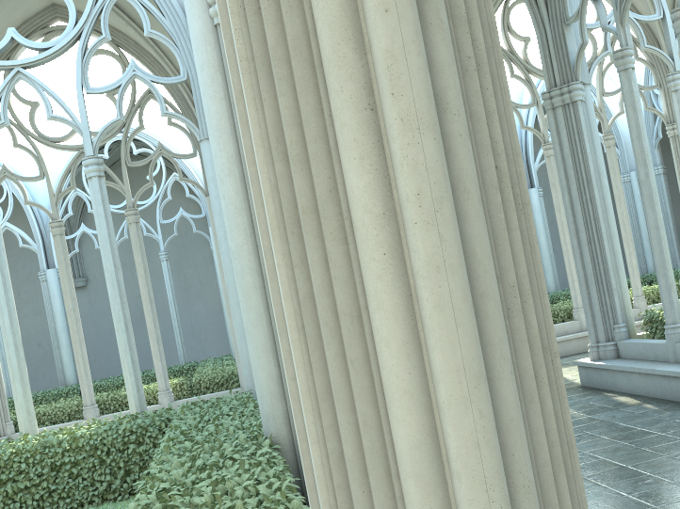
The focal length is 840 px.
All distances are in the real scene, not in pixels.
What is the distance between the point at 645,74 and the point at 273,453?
22475 millimetres

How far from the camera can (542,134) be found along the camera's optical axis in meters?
16.3

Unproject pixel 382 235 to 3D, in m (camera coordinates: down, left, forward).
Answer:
(-0.04, -0.10, 1.97)

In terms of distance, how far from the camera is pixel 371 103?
6.53 feet

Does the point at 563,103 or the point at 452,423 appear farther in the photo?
the point at 563,103

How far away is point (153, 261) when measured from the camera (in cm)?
2735

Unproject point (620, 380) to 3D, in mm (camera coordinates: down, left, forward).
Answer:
(1584, -3521, 10300)

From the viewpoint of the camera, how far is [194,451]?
6.10 meters

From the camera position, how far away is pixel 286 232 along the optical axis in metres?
2.13

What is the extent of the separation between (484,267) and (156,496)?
3.27 m

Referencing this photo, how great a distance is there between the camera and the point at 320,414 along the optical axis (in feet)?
6.90

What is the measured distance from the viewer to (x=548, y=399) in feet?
6.99

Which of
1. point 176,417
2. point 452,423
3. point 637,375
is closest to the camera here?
point 452,423

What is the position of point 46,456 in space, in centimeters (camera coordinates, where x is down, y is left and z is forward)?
(217, 314, 900)

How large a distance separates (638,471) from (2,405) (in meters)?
11.3

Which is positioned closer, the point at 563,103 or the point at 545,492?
the point at 545,492

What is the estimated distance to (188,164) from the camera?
77.9 feet

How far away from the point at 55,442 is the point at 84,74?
443cm

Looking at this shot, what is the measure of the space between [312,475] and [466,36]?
134cm

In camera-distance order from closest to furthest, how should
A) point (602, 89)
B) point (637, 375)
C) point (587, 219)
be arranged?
1. point (637, 375)
2. point (587, 219)
3. point (602, 89)

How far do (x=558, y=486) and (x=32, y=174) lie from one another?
23.7m

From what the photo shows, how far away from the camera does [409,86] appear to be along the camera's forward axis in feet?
6.29

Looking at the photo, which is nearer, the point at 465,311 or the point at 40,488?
the point at 465,311
